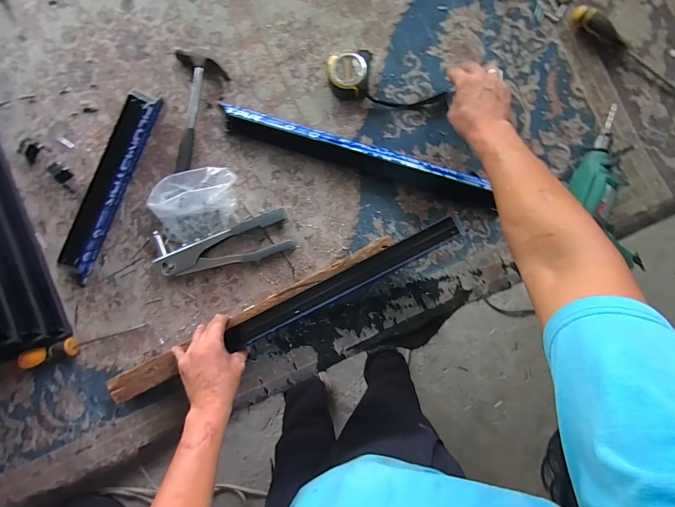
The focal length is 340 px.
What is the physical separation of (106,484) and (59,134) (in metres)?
1.662

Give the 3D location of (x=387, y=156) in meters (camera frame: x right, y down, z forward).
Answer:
(0.086, -0.164, 0.572)

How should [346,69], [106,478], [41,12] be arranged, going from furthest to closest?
[106,478] > [41,12] > [346,69]

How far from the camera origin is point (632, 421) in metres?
0.187

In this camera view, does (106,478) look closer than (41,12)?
No

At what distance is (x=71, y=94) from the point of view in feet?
2.049

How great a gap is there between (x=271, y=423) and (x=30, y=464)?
0.844 meters

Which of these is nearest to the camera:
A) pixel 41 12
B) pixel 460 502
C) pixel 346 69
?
pixel 460 502

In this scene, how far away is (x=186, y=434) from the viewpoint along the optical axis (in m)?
0.437

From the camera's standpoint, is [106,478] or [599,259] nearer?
[599,259]

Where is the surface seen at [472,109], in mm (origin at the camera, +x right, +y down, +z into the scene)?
(190, -203, 475)

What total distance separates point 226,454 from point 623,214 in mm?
1475

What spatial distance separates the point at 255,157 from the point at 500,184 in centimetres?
41.1

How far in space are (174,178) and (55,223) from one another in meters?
0.265

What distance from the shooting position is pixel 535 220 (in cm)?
34.0

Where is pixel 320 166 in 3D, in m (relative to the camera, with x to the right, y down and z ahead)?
(-0.031, -0.155, 0.601)

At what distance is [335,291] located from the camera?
21.64 inches

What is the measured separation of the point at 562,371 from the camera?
0.243 metres

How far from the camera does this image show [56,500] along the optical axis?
1.430 meters

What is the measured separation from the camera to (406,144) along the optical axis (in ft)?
1.960

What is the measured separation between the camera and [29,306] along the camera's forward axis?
1.906 ft

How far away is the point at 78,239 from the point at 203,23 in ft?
1.449

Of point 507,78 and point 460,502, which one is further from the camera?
point 507,78
